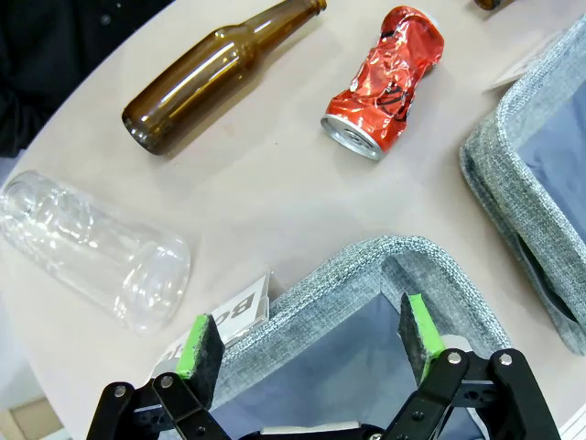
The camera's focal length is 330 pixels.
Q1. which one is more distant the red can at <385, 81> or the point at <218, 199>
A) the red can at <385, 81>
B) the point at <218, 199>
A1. B

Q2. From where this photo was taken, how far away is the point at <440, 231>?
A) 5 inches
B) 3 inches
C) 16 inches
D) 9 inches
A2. D

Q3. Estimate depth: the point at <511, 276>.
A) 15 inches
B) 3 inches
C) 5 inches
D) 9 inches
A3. D

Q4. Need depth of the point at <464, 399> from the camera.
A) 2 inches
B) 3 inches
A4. B

